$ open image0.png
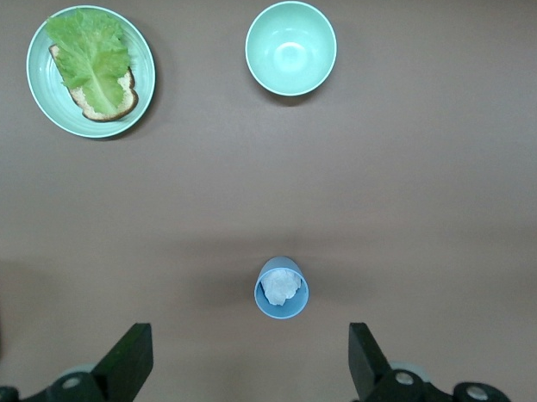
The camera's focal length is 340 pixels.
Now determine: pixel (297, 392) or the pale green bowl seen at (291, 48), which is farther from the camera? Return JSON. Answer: {"estimate": "pixel (297, 392)"}
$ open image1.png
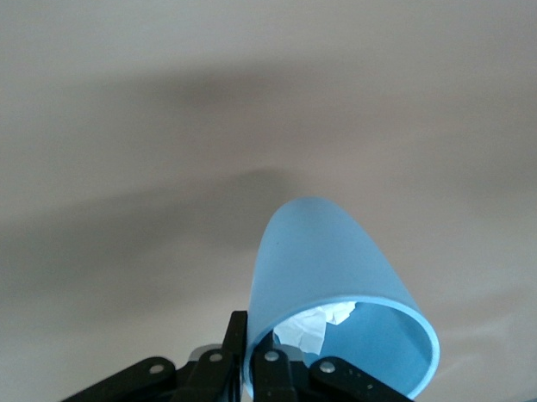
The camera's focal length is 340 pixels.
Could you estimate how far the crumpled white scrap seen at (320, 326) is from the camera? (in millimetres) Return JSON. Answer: {"estimate_mm": 192}
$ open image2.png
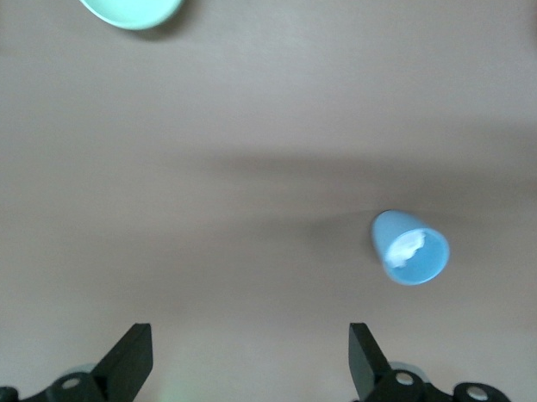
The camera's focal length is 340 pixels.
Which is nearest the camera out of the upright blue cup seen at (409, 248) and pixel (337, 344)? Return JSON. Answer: {"estimate": "upright blue cup seen at (409, 248)"}
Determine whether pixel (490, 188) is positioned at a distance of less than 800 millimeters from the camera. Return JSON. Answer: {"estimate": true}
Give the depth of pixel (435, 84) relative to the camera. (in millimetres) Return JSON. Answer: {"estimate_mm": 452}
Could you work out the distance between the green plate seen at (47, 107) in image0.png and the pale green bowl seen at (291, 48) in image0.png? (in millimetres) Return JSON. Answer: {"estimate_mm": 403}
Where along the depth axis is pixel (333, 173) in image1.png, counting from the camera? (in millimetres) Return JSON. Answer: {"estimate_mm": 339}
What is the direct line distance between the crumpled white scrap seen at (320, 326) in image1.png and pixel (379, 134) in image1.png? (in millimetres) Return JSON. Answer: {"estimate_mm": 210}
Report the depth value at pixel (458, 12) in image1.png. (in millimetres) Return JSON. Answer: {"estimate_mm": 285}
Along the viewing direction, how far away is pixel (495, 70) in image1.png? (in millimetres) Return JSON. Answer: {"estimate_mm": 319}
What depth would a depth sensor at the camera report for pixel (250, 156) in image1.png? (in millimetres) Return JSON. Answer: {"estimate_mm": 312}
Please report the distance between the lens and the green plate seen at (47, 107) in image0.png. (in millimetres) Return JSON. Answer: {"estimate_mm": 537}
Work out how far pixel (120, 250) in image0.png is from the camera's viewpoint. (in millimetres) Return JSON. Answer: {"estimate_mm": 588}
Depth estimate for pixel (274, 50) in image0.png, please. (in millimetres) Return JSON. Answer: {"estimate_mm": 536}
